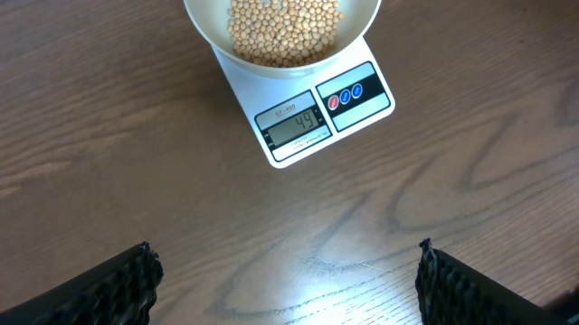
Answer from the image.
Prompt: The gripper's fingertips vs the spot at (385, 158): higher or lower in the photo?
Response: Lower.

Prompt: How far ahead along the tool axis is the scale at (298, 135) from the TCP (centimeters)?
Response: 22.3 cm.

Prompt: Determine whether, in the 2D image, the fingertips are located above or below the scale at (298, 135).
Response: Below.

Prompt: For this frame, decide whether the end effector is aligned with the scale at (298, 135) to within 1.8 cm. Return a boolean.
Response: False

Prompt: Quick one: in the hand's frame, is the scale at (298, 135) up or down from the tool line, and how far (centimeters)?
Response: 4.0 cm down.

